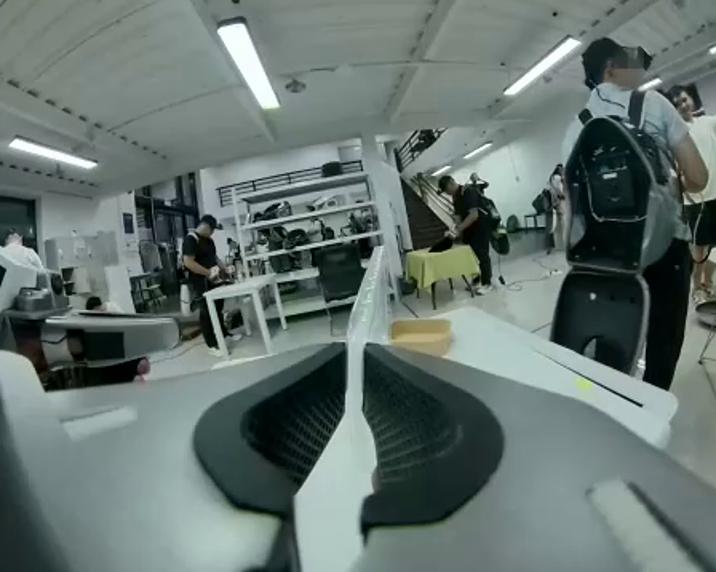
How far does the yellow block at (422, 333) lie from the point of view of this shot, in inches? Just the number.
25.2
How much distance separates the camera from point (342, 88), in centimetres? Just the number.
239.8
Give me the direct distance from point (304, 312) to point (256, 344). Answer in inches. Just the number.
37.0
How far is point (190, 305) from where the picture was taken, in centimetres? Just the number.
257.5
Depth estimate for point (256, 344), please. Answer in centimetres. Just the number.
285.3
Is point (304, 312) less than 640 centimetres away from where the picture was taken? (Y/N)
Y.
